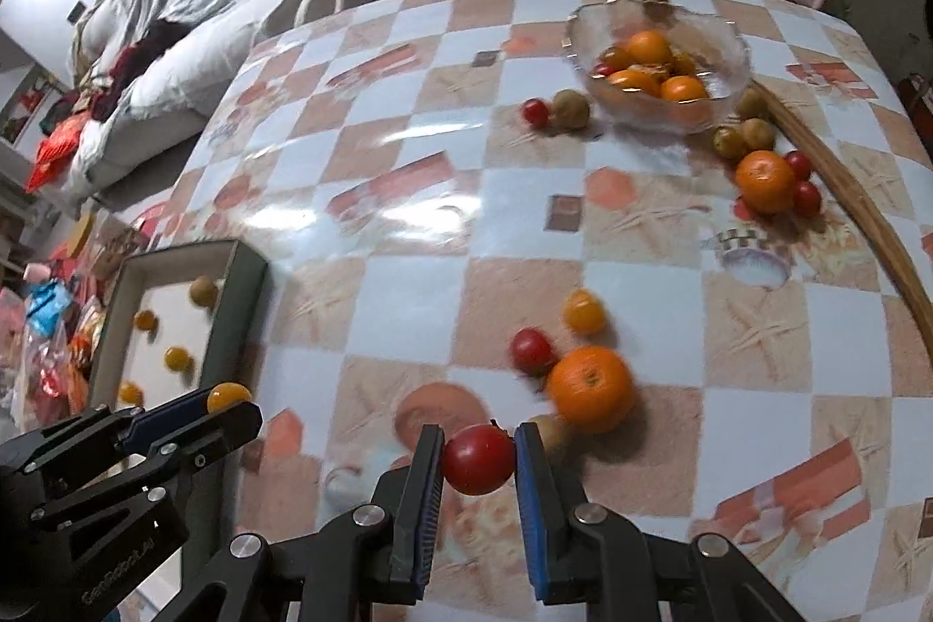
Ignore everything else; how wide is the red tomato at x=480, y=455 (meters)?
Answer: Approximately 0.022m.
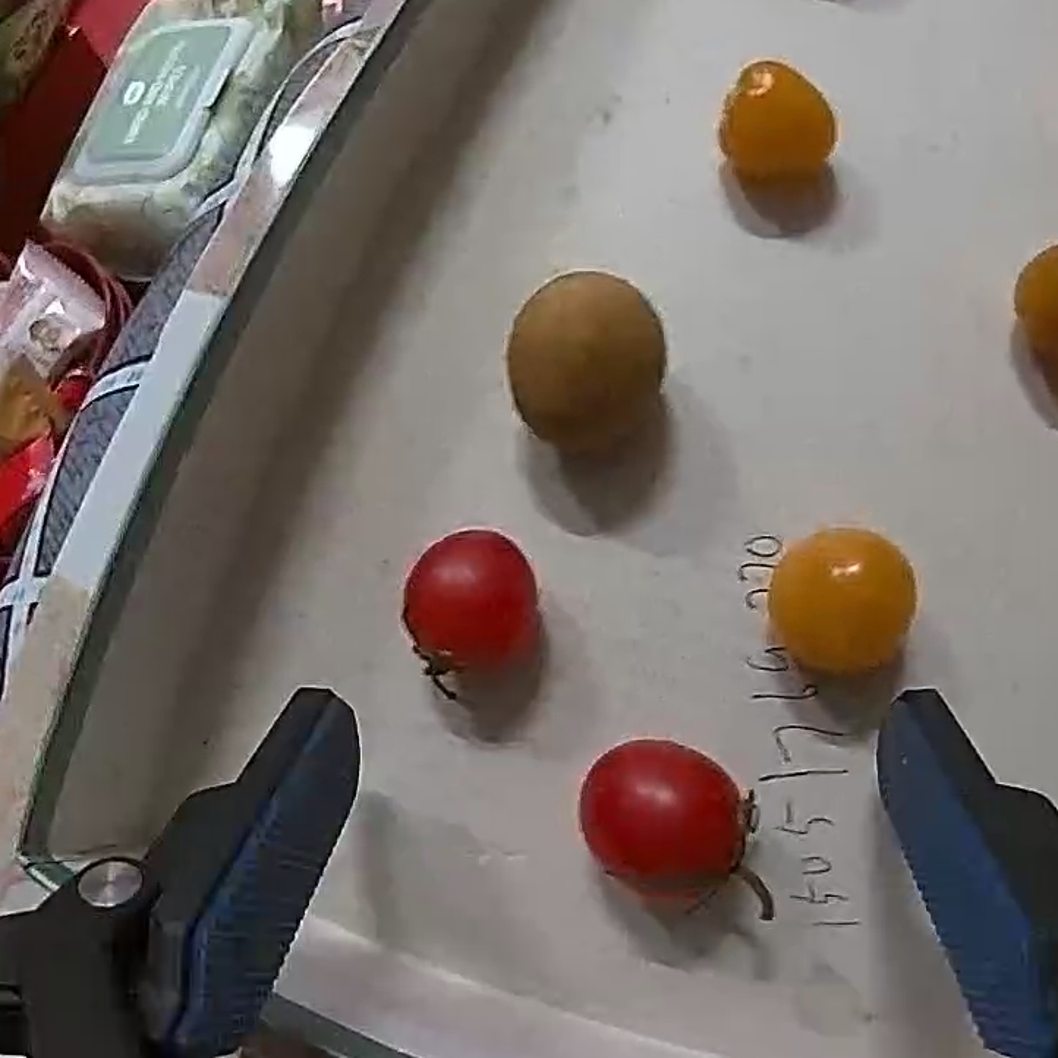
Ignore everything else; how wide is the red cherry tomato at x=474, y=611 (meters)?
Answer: Approximately 0.019m.
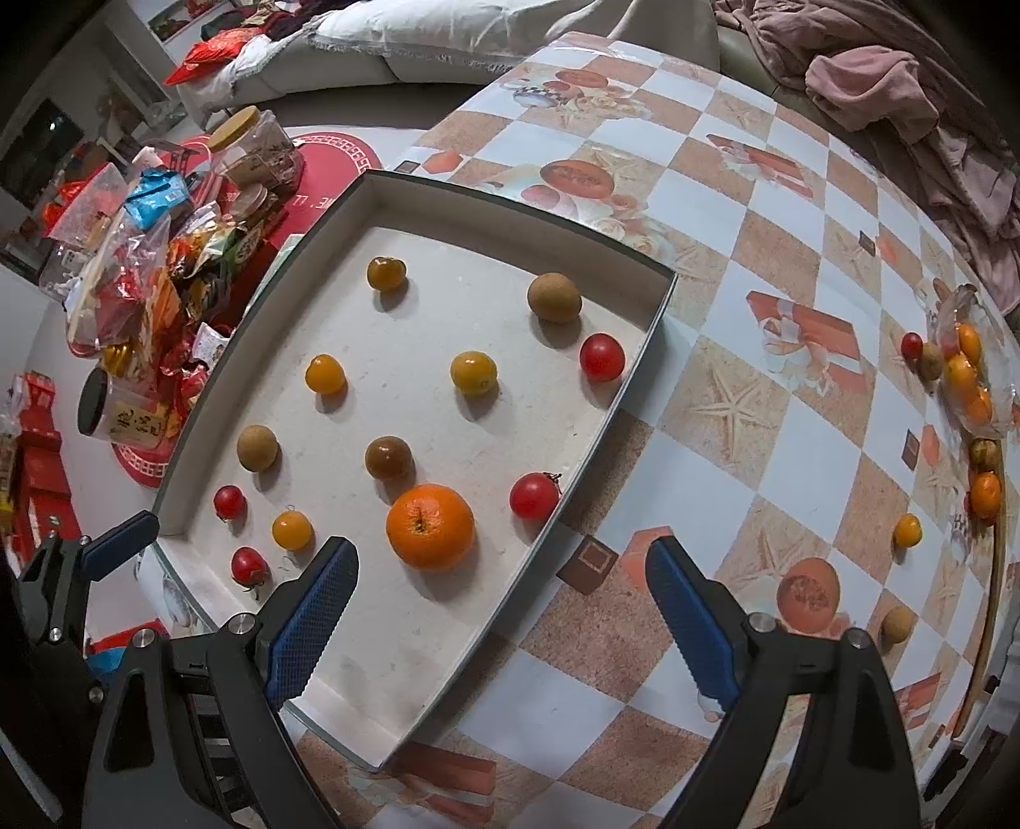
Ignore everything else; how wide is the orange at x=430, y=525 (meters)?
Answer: Approximately 0.037m.
